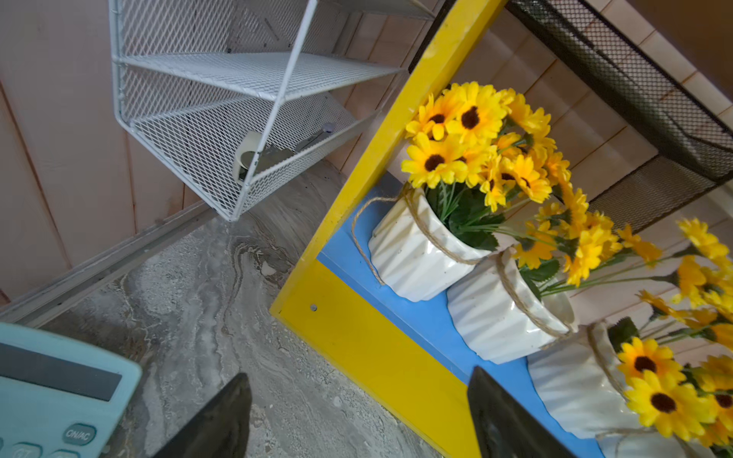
The twine at (x=406, y=194), relative to the gripper: left side or right side?
Answer: right
Would a 6 cm advance of the TCP along its approach vector fall short of the blue board at (x=423, y=320)? Answer yes or no.
Answer: yes
Is the arm lined up on the blue board at (x=423, y=320), give or take 5 cm? Answer yes or no.
Answer: no
Is the twine at (x=406, y=194) still farther away than 8 cm along the line the tool tip is pointing? Answer yes or no.
Answer: yes
